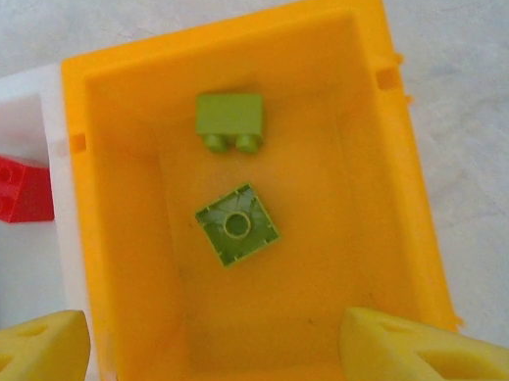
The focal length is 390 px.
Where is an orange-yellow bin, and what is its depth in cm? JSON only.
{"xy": [201, 339], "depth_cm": 20.7}
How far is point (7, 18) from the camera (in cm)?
25.1
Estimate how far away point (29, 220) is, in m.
0.21
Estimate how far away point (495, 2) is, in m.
0.19
